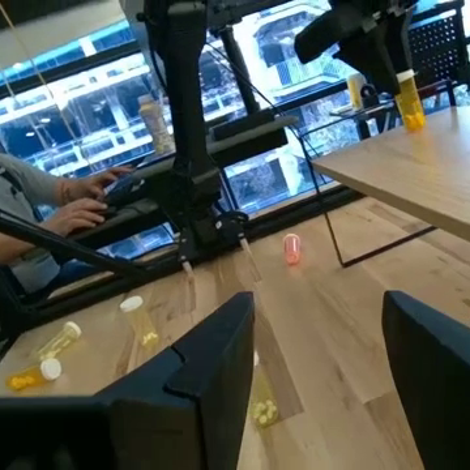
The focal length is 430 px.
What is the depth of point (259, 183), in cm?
351.5
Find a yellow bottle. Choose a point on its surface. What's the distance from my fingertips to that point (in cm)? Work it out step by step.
Where the fingertips would meet: at (326, 308), depth ≈ 10.9 cm
Yellow bottle: at (46, 371), depth ≈ 52.4 cm
Ahead = object depth − fingertip depth = 52.4 − 10.9 = 41.5 cm
Right of the fingertips ≈ -30.9 cm
Down from the fingertips ≈ 15.0 cm
Straight-line distance = √(ahead² + right² + down²) = √(41.5² + (-30.9)² + 15.0²) = 53.9 cm
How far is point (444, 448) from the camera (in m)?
0.075
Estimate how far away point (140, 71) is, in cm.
284.5
